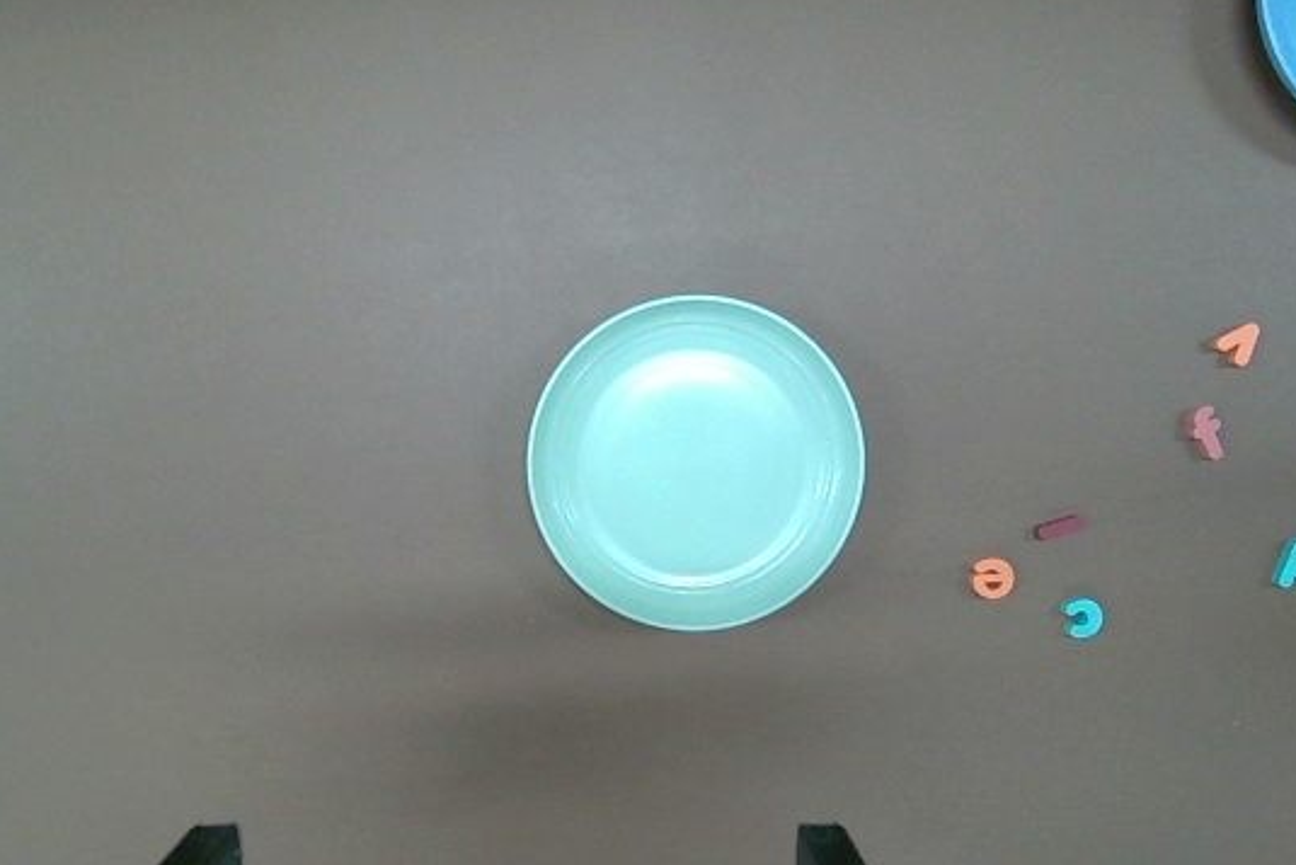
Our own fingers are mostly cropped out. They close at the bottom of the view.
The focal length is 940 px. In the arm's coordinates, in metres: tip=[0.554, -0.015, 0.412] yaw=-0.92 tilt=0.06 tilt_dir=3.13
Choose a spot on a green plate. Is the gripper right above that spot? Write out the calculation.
Green plate: at (696, 456)
Going straight down, the gripper lands at: (588, 504)
Offset right in the picture ~ 0.066 m
Offset up in the picture ~ 0.027 m
Picture right, in the arm's axes = (cos(yaw), sin(yaw)) = (cos(-0.92), sin(-0.92)) = (0.606, -0.796)
Picture up, in the arm's axes = (-sin(yaw), cos(yaw)) = (0.796, 0.606)
Move = offset right * picture right + offset up * picture up = 0.066 * (0.606, -0.796) + 0.027 * (0.796, 0.606) = (0.061, -0.036) m
Target = tip + move = (0.554, -0.015) + (0.061, -0.036) = (0.615, -0.051) m
Length of the move = sqrt(0.061**2 + (-0.036)**2) = 0.071 m
Lined up (within 0.02 m)? 0.071 >= 0.02, so no
